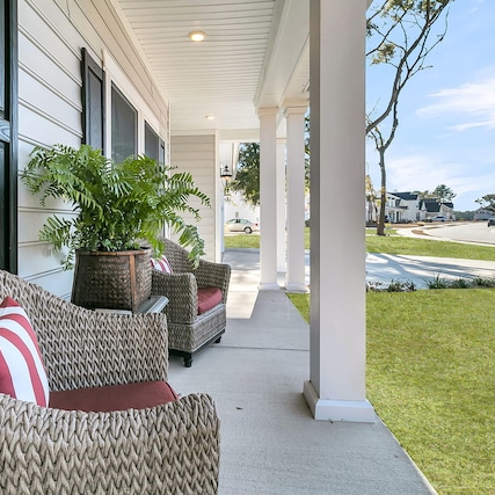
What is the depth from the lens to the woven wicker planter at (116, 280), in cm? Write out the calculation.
Edges: (73, 280), (151, 280)
Real span across the line of sight ≈ 35.4 cm
Span in pixels = 151 - 73 = 78 px
Focal length ≈ 390 px
Depth = focal length * real span / span in pixels = 390 * 35.4 / 78 = 177.0 cm
